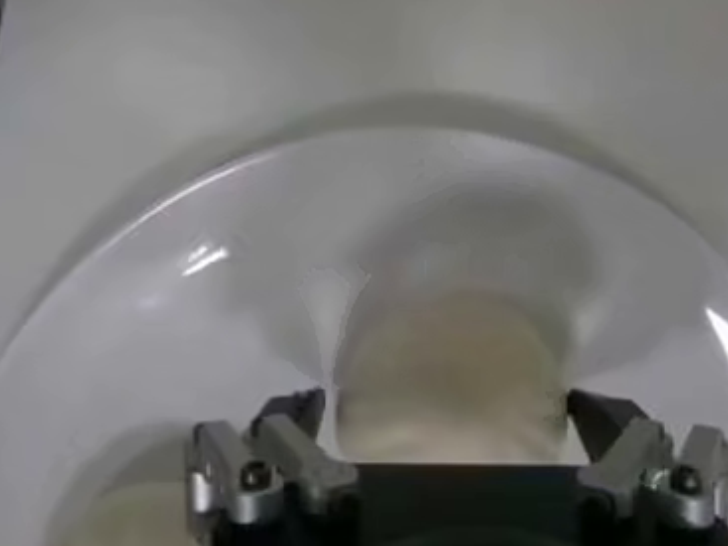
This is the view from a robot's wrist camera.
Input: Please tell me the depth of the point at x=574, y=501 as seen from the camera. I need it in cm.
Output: About 15.0 cm
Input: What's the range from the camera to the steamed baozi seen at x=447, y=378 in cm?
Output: About 25.1 cm
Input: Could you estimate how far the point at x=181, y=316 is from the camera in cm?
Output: About 24.2 cm
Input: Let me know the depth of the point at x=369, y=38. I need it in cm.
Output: About 26.3 cm
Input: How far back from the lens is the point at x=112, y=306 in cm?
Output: About 23.8 cm
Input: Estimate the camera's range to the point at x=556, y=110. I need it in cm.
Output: About 25.6 cm
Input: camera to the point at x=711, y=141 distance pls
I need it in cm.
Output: About 25.1 cm
